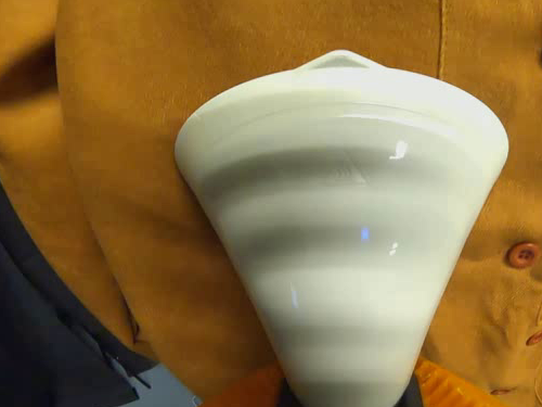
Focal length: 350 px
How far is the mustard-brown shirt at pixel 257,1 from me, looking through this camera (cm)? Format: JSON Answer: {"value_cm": 8.9}
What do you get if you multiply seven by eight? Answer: Seven multiplied by eight is fifty-six.
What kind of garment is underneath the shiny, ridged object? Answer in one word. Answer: Shirt
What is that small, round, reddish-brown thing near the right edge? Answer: It is a button.
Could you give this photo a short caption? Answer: Glossy white cone over mustard-brown cloth
